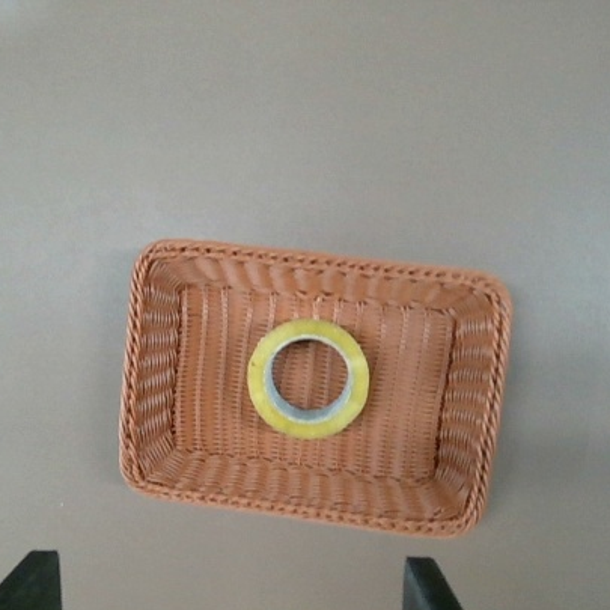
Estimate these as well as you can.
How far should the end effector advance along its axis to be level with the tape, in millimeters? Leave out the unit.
385
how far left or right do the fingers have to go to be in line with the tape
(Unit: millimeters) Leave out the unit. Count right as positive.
+38
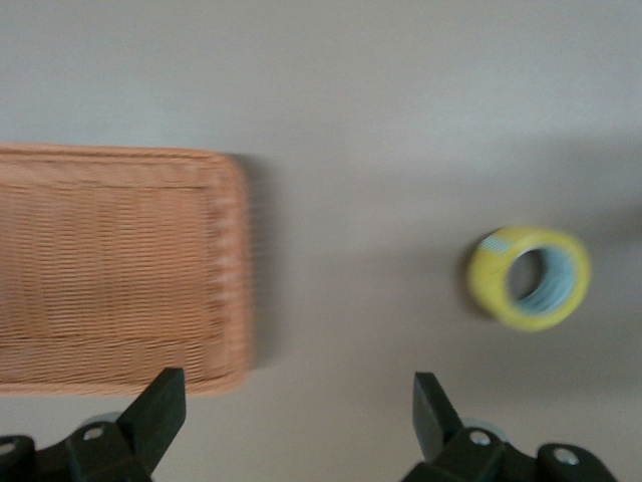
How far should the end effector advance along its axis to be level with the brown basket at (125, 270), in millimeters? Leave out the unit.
257
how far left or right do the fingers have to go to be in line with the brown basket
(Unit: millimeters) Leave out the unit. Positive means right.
-205
